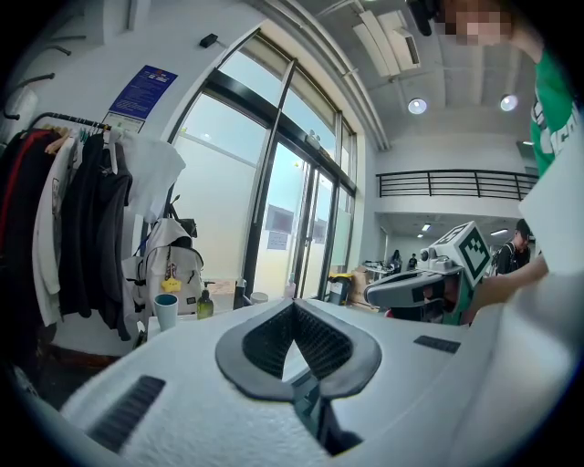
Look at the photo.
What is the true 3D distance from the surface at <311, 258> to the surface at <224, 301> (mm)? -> Straight line: 1398 mm.
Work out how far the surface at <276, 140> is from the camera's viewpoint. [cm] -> 155.6 cm, roughly.
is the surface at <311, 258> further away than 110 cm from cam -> yes
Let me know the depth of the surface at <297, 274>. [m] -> About 1.950 m from the camera.
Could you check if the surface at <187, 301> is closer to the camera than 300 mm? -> no
